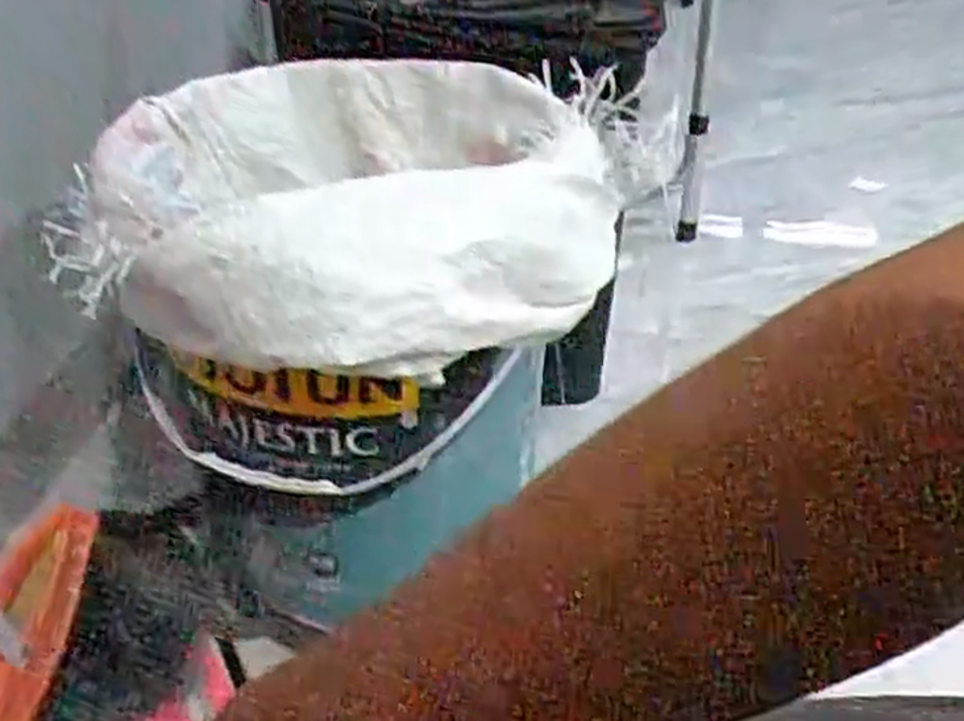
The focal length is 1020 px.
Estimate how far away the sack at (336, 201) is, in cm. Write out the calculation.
Endpoints: (50, 227), (615, 245)
Actual span ≈ 36.8 cm
Span in the image = √((615 − 50)² + (245 − 227)²) = 565 px
Depth = focal length × actual span / span in the image = 1020 × 36.8 / 565 = 66.4 cm
